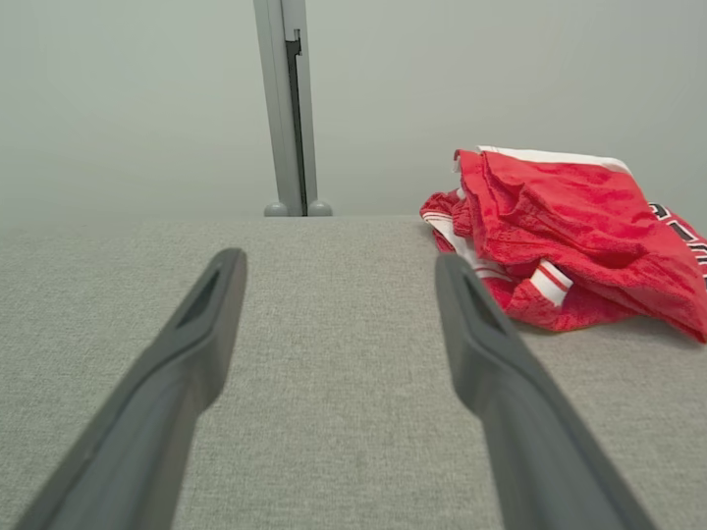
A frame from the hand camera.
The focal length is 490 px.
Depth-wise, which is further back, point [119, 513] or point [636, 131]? point [636, 131]
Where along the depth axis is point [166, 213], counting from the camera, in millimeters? 799
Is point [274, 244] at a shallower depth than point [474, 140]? yes
